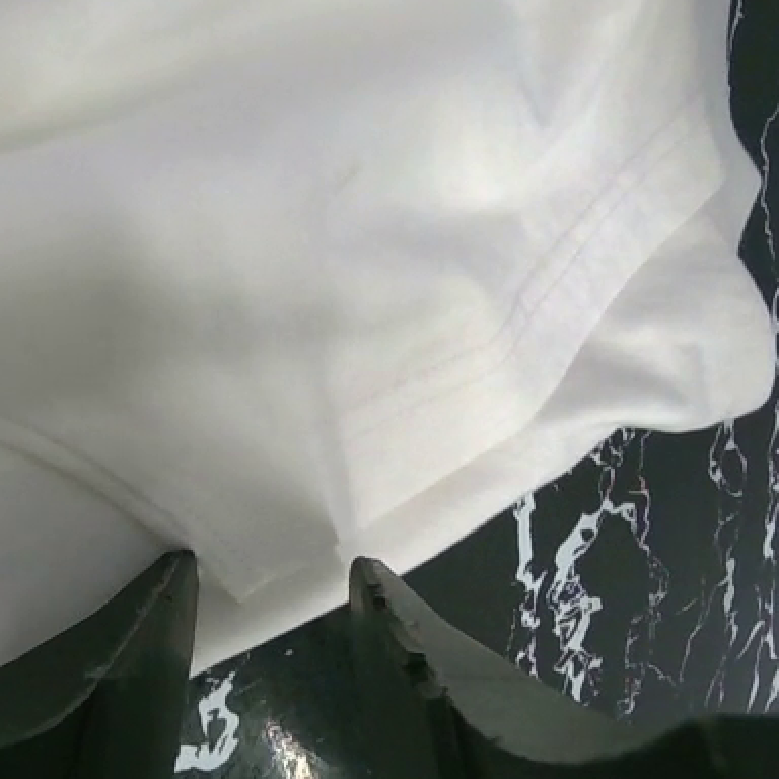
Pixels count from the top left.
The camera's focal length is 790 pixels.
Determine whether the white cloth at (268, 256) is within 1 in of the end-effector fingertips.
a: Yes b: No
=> b
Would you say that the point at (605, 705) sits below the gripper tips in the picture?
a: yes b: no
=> a
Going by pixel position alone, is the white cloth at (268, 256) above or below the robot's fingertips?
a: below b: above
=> b
